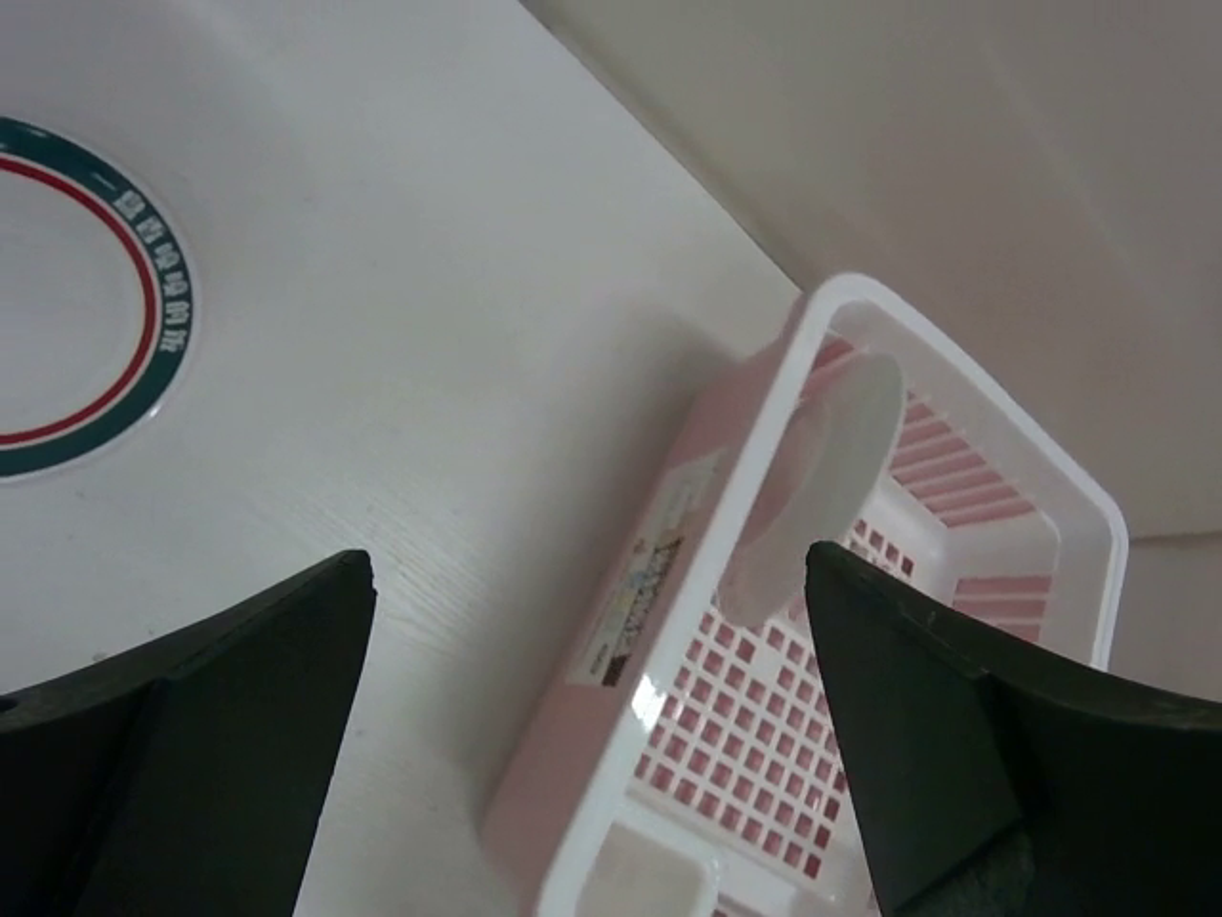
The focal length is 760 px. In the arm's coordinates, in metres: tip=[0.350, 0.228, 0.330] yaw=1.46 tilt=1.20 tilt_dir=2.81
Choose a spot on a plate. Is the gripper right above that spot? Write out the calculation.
Plate: pixel (96, 276)
Where the gripper would land: (330, 630)
Offset right in the picture ~ -0.130 m
Offset up in the picture ~ 0.170 m
Picture right, in the arm's axes = (cos(yaw), sin(yaw)) = (cos(1.46), sin(1.46)) = (0.111, 0.994)
Picture up, in the arm's axes = (-sin(yaw), cos(yaw)) = (-0.994, 0.111)
Move = offset right * picture right + offset up * picture up = -0.130 * (0.111, 0.994) + 0.170 * (-0.994, 0.111) = (-0.183, -0.110) m
Goal = tip + move = (0.350, 0.228) + (-0.183, -0.110) = (0.167, 0.118) m
Length of the move = sqrt((-0.183)**2 + (-0.110)**2) = 0.214 m
Lined up (within 0.02 m)? 0.214 >= 0.02, so no
